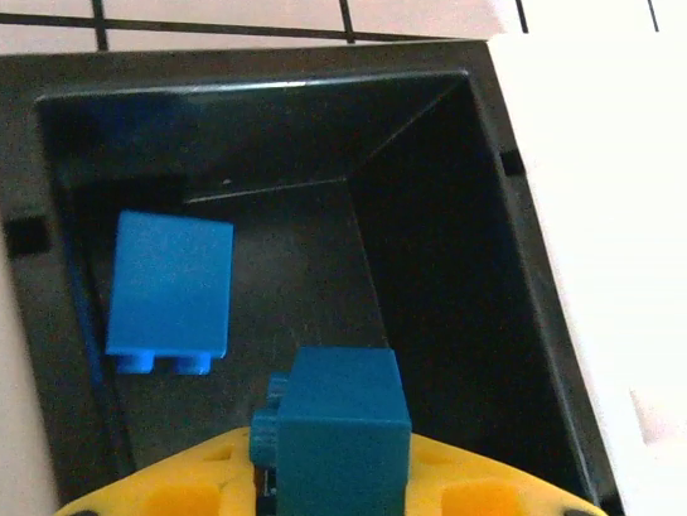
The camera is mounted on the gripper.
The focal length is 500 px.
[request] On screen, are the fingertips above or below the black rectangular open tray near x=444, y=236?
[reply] below
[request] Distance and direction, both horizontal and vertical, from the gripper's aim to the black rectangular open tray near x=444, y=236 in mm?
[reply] 40 mm to the right, 15 mm up
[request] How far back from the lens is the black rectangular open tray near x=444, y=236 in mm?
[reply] 154 mm
